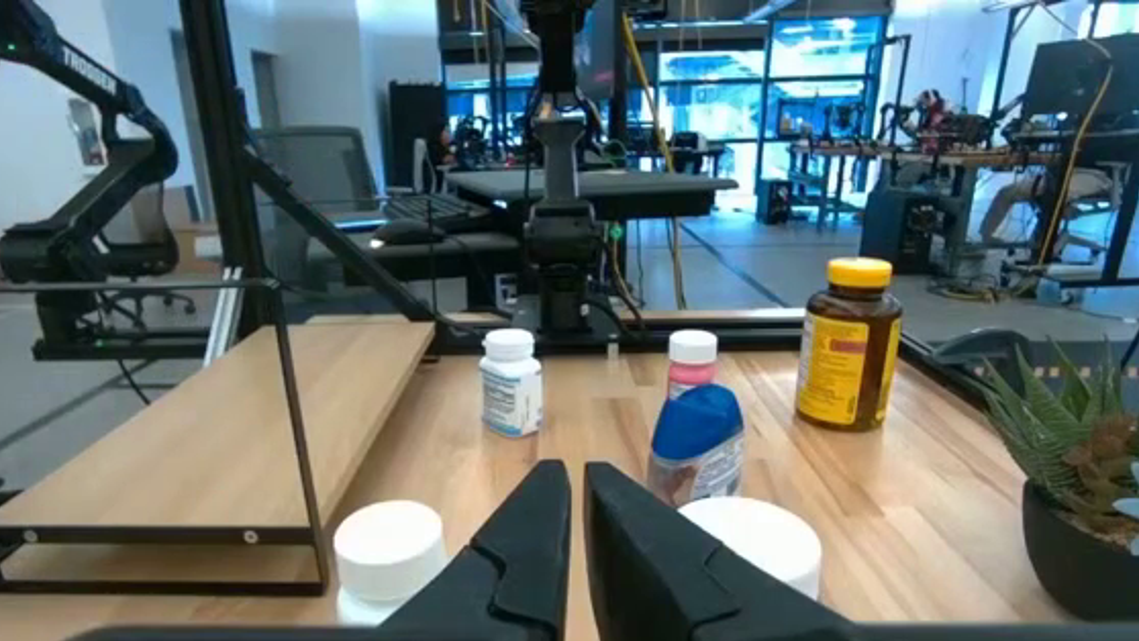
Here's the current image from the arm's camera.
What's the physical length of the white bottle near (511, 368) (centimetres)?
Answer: 8.8 centimeters
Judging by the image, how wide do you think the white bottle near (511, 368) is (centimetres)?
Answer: 4.7 centimeters
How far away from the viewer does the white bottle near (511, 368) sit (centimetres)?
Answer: 54.2 centimeters
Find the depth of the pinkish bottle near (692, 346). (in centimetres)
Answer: 53.9 centimeters
